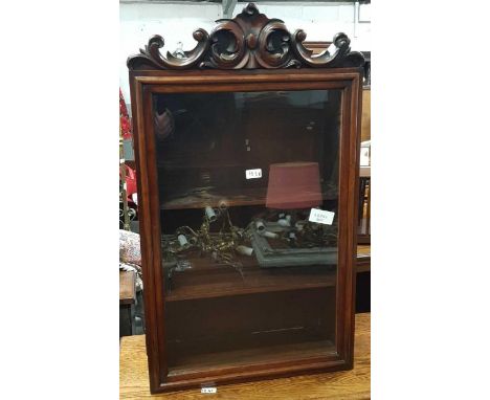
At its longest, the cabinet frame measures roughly 0.8 m.
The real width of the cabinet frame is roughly 0.5 m.
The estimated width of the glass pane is 0.5 m.
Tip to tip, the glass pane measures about 0.7 m.
